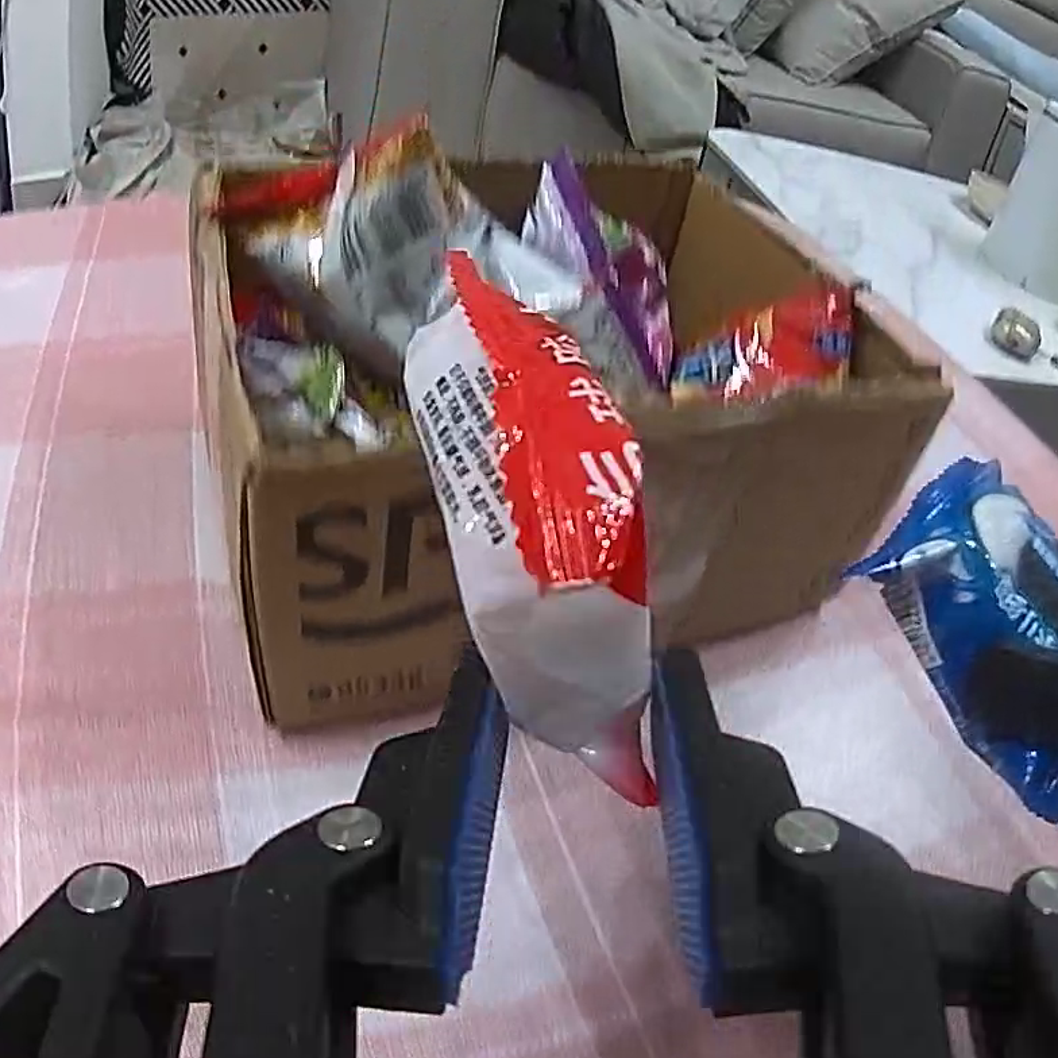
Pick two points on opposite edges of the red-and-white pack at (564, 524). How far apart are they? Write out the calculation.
True size ≈ 2.5 cm
Opposite edges: (452, 555), (641, 504)
Size in the image = sqrt((641 - 452)^2 + (555 - 504)^2) = 196 px
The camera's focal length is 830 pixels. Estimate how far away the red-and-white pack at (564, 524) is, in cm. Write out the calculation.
Distance = focal length * true size / size in the image = 830 * 2.5 / 196 = 10.6 cm
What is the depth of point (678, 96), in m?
1.54
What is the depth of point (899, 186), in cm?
143.7
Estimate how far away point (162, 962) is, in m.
0.06
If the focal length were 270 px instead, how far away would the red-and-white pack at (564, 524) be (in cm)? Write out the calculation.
Distance = focal length * true size / size in the image = 270 * 2.5 / 196 = 3.4 cm
